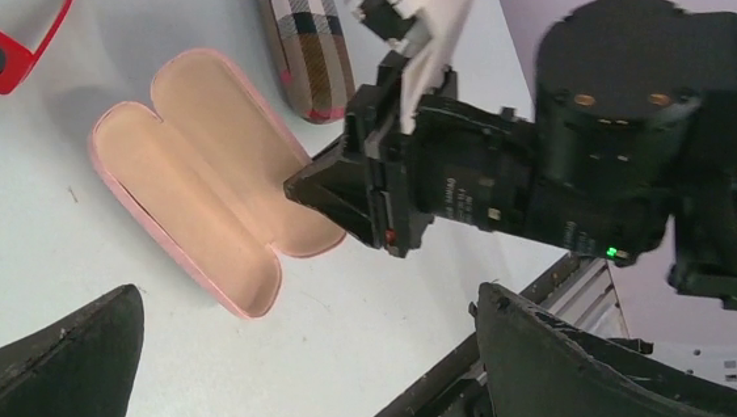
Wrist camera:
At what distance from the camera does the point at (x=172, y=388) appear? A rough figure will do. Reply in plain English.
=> From the viewpoint of this photo, the point at (x=172, y=388) is 13 inches away.
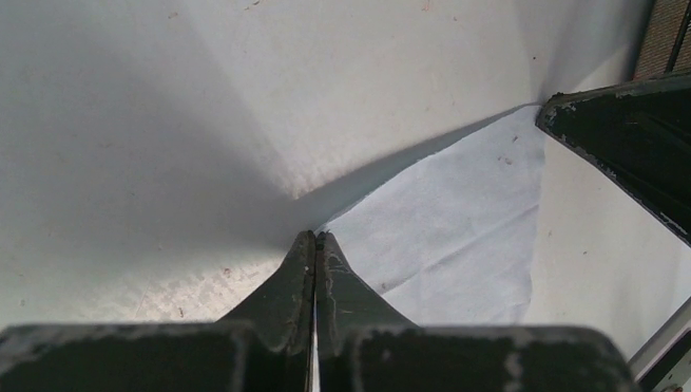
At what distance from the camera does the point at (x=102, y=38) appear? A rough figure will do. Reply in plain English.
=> From the viewpoint of this photo, the point at (x=102, y=38) is 4 inches away.
